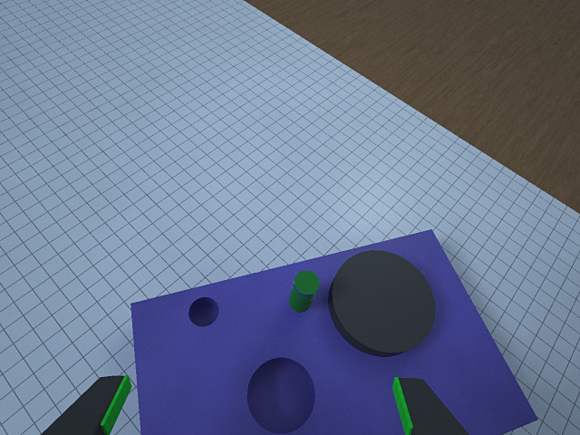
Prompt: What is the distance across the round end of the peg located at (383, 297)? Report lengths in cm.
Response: 4.9

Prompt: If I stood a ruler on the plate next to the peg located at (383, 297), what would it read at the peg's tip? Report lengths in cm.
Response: 1.1

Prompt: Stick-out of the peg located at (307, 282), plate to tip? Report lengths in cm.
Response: 2.7

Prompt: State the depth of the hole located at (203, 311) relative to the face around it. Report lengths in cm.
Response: 1.1

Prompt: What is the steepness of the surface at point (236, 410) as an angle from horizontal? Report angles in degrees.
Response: 0

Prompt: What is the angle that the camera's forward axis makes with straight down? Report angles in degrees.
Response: 31

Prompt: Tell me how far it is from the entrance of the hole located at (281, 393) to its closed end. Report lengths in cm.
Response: 1.1

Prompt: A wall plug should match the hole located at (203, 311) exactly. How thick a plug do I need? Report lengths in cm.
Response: 1.4

